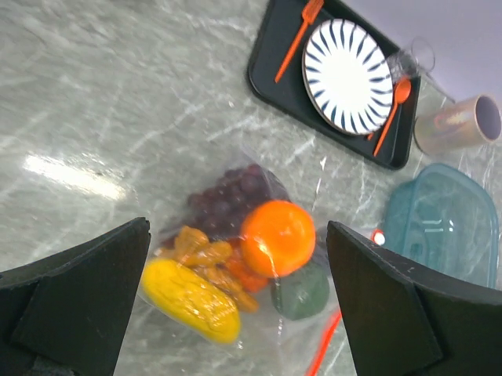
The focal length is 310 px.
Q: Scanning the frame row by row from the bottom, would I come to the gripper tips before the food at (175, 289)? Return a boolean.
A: False.
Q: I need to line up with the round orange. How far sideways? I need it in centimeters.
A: Roughly 3.3 cm to the right.
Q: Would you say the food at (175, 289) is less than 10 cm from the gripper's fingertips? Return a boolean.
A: false
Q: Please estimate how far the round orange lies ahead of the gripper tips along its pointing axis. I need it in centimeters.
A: About 8.4 cm, forward only.
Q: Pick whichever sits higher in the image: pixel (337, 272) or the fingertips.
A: In the image, the fingertips appear higher than pixel (337, 272).
